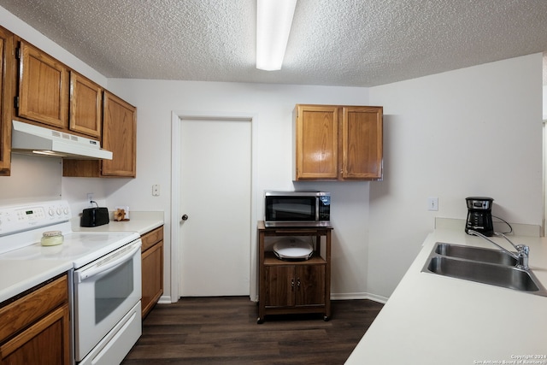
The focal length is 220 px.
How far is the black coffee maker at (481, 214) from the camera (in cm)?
182.9
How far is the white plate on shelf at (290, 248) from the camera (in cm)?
218.0
